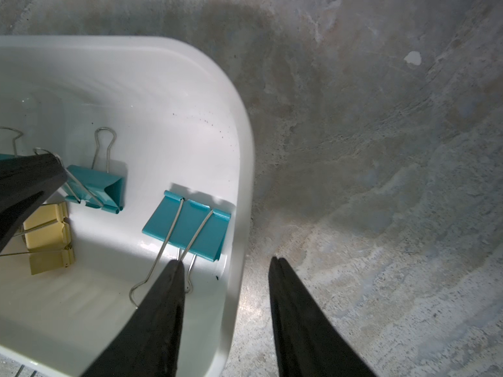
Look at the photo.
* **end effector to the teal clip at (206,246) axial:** 0.05 meters
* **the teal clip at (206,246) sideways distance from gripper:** 0.01 meters left
